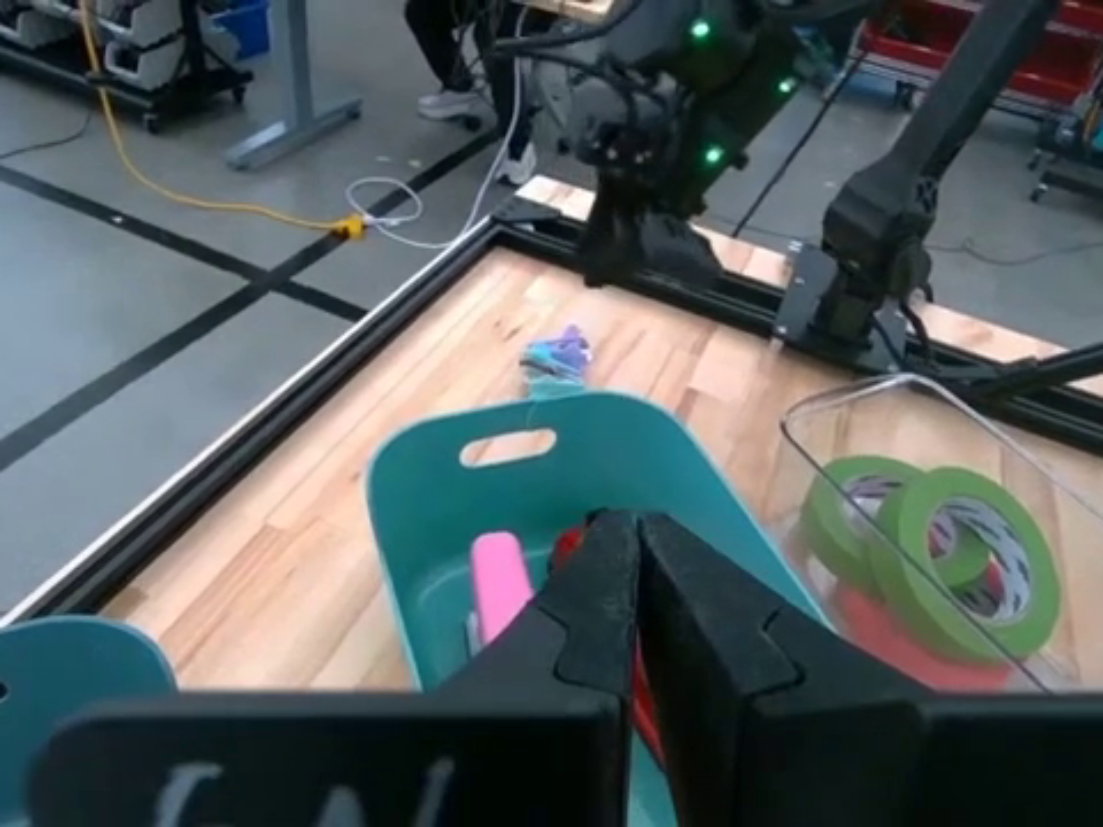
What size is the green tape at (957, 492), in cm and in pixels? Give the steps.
Physical size ≈ 11.6 cm
Edges: (914, 482), (1015, 656)
Size in the image = √((1015 − 914)² + (656 − 482)²) = 201 px
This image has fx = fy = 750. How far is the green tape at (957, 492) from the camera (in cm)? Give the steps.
Depth = focal length × physical size / size in the image = 750 × 11.6 / 201 = 43.3 cm
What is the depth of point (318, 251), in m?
2.290
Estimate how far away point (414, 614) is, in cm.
44.9
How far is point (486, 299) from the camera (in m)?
0.722
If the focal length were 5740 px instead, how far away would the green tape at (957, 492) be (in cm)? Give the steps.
Depth = focal length × physical size / size in the image = 5740 × 11.6 / 201 = 331.3 cm
